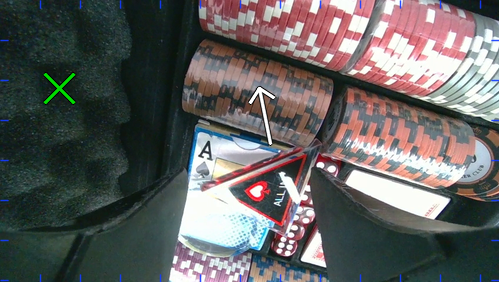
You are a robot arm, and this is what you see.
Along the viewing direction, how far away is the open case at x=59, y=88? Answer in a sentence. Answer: The distance between the camera and the open case at x=59, y=88 comes out to 10.2 cm.
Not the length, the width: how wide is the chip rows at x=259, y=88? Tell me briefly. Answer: In reality, the chip rows at x=259, y=88 are 3.6 cm wide.
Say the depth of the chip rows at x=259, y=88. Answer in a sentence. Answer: The chip rows at x=259, y=88 are at a depth of 11.7 cm.
